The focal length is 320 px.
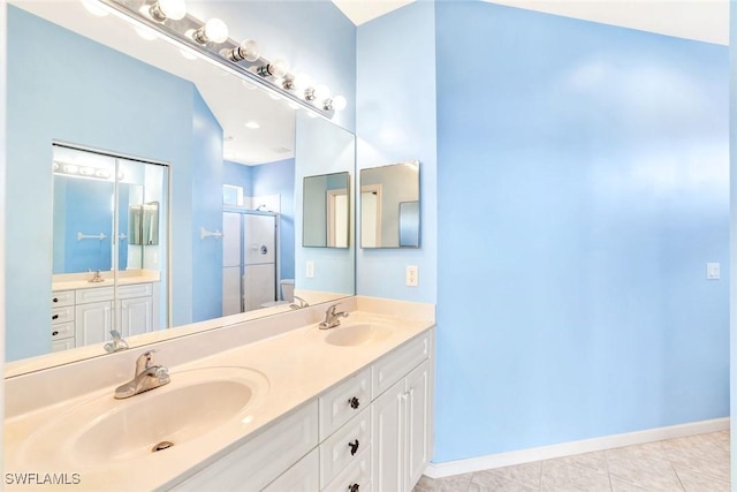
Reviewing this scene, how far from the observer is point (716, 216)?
6.68ft

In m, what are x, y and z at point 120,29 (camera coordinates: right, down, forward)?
(-0.79, -0.68, 1.00)

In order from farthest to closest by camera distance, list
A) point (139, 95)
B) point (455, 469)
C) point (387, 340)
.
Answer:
point (455, 469), point (387, 340), point (139, 95)

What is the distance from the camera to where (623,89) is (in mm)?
1921

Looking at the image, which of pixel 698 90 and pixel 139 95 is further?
pixel 698 90

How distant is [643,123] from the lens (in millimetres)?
1945

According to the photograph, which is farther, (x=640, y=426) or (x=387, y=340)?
(x=640, y=426)

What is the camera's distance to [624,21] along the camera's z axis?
6.14ft

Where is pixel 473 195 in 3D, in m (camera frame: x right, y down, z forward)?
(0.58, -0.28, 1.75)

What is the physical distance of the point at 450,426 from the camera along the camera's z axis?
5.73ft

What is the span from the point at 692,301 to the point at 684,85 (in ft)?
4.51

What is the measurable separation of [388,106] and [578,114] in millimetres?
1120

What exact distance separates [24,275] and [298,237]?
1.07 meters

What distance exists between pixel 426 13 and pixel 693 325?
254 centimetres

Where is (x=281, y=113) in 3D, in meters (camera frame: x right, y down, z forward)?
(-0.44, -0.67, 1.59)

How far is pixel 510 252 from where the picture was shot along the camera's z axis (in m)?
1.79

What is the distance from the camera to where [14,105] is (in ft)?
2.67

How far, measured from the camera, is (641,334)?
1.95m

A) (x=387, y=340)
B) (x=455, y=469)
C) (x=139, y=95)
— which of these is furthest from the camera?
(x=455, y=469)

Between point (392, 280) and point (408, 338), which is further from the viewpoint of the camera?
point (392, 280)

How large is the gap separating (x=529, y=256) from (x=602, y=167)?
0.72 m

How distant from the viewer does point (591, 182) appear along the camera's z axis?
1870 millimetres

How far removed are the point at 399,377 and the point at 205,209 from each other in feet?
3.53
